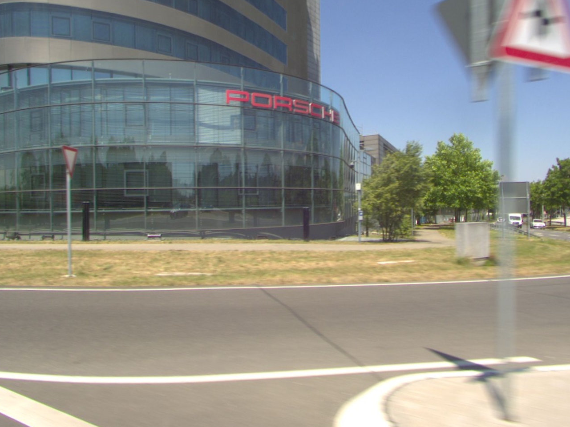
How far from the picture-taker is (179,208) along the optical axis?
77.6 ft

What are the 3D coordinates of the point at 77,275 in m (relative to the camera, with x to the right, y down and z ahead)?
(-4.68, 1.34, 9.83)

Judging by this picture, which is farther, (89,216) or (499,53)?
(89,216)

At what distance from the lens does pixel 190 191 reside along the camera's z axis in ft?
80.0

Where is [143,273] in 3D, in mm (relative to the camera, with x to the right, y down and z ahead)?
(-3405, 1383, 10446)

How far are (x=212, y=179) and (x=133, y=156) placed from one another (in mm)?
4381

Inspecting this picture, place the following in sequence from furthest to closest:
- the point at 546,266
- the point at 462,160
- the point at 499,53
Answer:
the point at 462,160 > the point at 546,266 > the point at 499,53

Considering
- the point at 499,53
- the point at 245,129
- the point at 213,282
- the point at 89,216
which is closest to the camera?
the point at 499,53

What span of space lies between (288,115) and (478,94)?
23186 millimetres

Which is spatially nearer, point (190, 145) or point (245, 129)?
point (190, 145)

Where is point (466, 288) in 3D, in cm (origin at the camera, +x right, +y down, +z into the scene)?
(390, 154, 946)

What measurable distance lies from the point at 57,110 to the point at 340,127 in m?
17.8

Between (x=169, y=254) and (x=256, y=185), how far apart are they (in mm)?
11546

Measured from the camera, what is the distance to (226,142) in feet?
78.5

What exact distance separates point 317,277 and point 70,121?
61.0 ft

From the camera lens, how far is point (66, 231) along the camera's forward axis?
23.7 meters

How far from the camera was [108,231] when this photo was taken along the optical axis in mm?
22516

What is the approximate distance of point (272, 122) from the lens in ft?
83.6

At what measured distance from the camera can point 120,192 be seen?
22879 millimetres

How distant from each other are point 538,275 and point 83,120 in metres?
21.9

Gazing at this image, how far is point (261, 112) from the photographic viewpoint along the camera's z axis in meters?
25.2

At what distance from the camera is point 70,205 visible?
24.6 m
